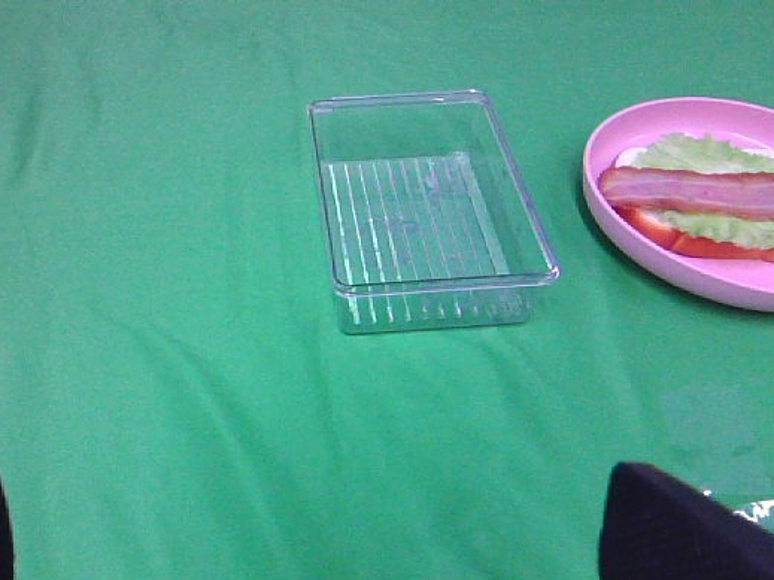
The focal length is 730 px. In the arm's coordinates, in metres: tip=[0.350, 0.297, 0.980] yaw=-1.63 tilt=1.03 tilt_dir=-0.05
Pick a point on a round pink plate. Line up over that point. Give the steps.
Round pink plate: pixel (744, 284)
Where the gripper would land: below the picture
Offset right in the picture ≈ 0.270 m
Offset up in the picture ≈ 0.247 m
Picture right, in the arm's axes = (cos(yaw), sin(yaw)) = (cos(-1.63), sin(-1.63)) = (-0.059, -0.998)
Picture up, in the arm's axes = (-sin(yaw), cos(yaw)) = (0.998, -0.059)
Move = offset right · picture right + offset up · picture up = 0.270 · (-0.059, -0.998) + 0.247 · (0.998, -0.059) = (0.231, -0.284) m
New position = tip + move = (0.350, 0.297) + (0.231, -0.284) = (0.581, 0.013) m
Distance to move = √(0.231² + (-0.284)²) = 0.366 m
Lined up before moving (within 0.02 m)? 0.366 ≥ 0.02, so no
